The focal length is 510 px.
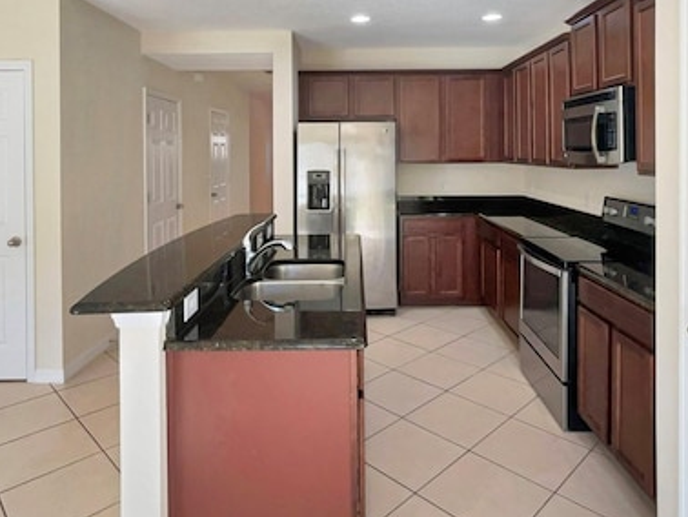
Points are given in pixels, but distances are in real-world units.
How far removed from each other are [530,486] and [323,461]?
115 cm

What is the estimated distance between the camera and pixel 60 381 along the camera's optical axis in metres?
3.37

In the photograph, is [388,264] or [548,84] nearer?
[548,84]

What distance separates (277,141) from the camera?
441 cm

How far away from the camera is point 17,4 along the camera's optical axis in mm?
3036

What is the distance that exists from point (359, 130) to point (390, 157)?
36 centimetres

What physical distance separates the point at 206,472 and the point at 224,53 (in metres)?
3.52

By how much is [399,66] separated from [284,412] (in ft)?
13.3

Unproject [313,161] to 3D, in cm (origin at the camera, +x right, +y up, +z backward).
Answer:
(-26, 86, -436)

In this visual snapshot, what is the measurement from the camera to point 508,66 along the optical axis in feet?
14.6

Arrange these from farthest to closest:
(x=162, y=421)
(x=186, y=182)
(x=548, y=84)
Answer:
(x=186, y=182), (x=548, y=84), (x=162, y=421)

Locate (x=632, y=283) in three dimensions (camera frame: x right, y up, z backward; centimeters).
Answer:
(121, -9, -213)

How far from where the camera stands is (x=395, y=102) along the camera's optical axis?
4650 millimetres

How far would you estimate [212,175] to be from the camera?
6.41 metres

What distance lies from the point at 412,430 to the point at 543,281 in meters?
1.09

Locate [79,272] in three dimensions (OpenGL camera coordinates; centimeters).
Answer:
(-176, -7, -348)

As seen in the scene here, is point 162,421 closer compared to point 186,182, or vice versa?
point 162,421

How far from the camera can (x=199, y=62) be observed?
176 inches

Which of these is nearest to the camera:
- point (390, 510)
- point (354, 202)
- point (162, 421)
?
point (162, 421)

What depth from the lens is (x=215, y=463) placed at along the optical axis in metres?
1.59

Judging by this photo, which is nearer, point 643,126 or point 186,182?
point 643,126

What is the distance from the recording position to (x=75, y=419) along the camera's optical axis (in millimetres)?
2922

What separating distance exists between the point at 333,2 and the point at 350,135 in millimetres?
1249
